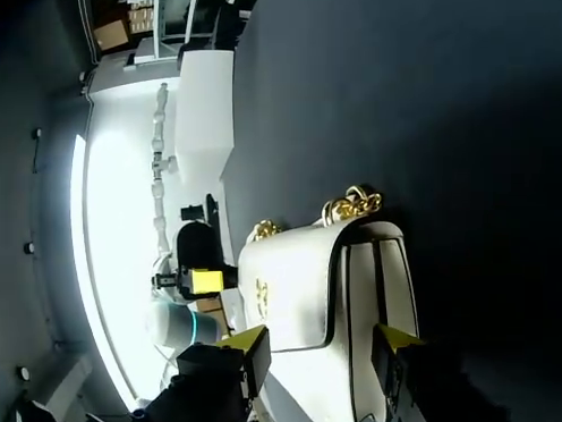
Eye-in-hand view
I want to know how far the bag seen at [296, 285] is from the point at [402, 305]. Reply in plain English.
Straight-line distance, the bag seen at [296, 285] to the point at [402, 305]: 5.9 cm.
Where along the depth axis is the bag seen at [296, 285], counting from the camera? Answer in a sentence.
The camera sees the bag seen at [296, 285] at a depth of 12.6 cm.
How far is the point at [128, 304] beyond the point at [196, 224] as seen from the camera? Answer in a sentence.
Behind the point at [196, 224], at a greater camera distance, sits the point at [128, 304], by 183.3 cm.
